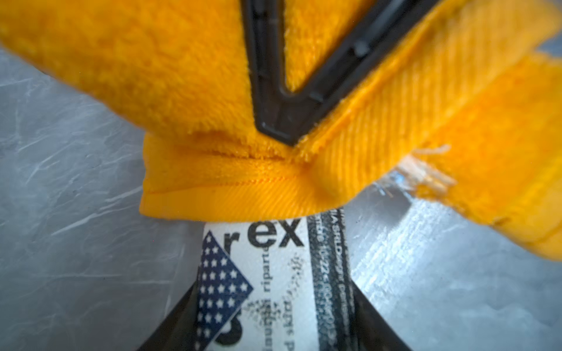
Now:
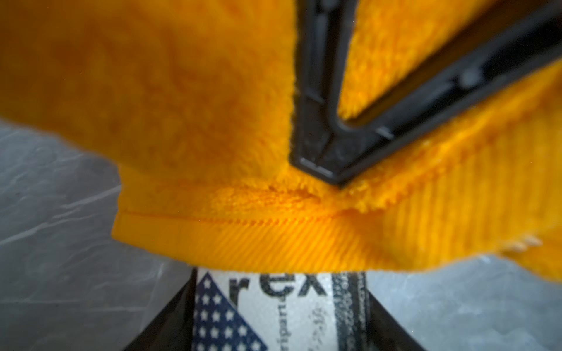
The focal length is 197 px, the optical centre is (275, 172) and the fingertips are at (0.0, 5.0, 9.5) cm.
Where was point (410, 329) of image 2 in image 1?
[401, 304]
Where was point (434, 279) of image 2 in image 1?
[424, 257]
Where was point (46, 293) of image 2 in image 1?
[96, 269]
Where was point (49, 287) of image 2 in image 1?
[98, 264]
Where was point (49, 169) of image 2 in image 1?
[96, 171]
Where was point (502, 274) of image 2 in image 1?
[495, 252]
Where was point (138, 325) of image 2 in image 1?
[165, 296]
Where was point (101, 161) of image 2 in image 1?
[134, 162]
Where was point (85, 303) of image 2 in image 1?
[125, 277]
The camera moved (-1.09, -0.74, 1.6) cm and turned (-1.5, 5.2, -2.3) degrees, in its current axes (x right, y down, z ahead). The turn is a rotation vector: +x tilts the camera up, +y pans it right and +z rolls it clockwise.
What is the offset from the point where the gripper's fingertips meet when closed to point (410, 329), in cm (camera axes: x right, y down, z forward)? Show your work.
In image 1: (401, 304)
Lens distortion: small
Corrected for the turn = (401, 304) rotated by (1.5, -5.2, 2.3) degrees = (370, 295)
Shift in x = 370 − 410 = -40 px
Pixels from centre = 370 − 275 = 95 px
Depth = (focal length × move right − pixels from centre × move ahead) / shift = (197 × (-1.09) − 95 × 1.6) / (-40) = (-214.73 − 152) / (-40) = -366.73 / (-40) = 9.2 cm
Right of the camera ≈ 6.3 cm
Down from the camera ≈ 6.9 cm
Offset = (right, down, depth) − fingertips = (6.3, 6.9, 9.2) − (0.0, 5.0, 9.5) = (6.3, 1.9, -0.3) cm
Between the fingers? no
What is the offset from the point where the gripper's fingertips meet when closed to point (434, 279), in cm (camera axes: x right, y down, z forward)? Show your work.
In image 1: (424, 257)
Lens distortion: small
Corrected for the turn = (424, 257) rotated by (1.5, -5.2, 2.3) degrees = (393, 251)
Shift in x = 393 − 434 = -41 px
Pixels from centre = 393 − 275 = 118 px
Depth = (focal length × move right − pixels from centre × move ahead) / shift = (197 × (-1.09) − 118 × 1.6) / (-41) = (-214.73 − 188.8) / (-41) = -403.53 / (-41) = 9.8 cm
Right of the camera ≈ 8.0 cm
Down from the camera ≈ 5.0 cm
Offset = (right, down, depth) − fingertips = (8.0, 5.0, 9.8) − (0.0, 5.0, 9.5) = (8.0, 0.0, 0.3) cm
Between the fingers? no
